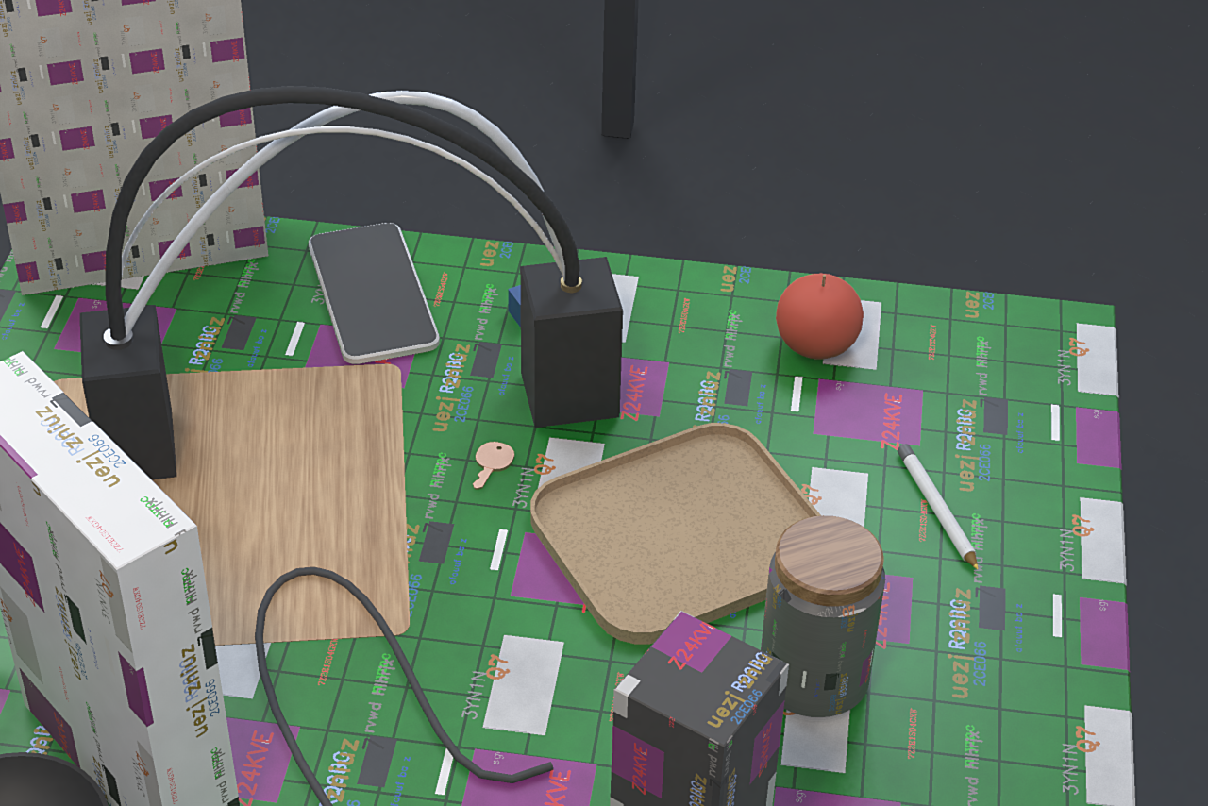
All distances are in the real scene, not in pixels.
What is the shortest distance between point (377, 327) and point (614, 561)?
0.994 ft

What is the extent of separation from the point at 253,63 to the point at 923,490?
6.361 ft

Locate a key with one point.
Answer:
(492, 461)

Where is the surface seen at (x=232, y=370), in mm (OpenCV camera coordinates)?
(-286, -25, 1706)

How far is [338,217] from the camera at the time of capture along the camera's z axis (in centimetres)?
304.3

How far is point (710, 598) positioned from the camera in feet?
5.051

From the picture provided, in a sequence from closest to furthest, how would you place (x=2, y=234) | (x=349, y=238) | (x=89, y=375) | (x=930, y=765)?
(x=930, y=765)
(x=89, y=375)
(x=349, y=238)
(x=2, y=234)

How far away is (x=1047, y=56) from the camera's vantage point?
11.032 ft

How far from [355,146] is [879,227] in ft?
2.469

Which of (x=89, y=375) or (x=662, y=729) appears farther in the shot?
(x=89, y=375)

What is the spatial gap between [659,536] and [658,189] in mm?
1572

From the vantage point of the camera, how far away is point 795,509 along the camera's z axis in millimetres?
1605

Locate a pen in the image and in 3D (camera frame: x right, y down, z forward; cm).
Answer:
(938, 505), at (24.2, 7.4, 160.1)

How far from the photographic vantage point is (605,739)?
145.2cm

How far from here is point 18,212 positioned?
1.711 m

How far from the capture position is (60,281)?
1.766 metres

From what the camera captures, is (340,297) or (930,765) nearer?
(930,765)

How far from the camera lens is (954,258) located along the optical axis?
3.005 metres

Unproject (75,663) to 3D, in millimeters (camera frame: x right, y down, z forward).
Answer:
(-314, 154, 1316)
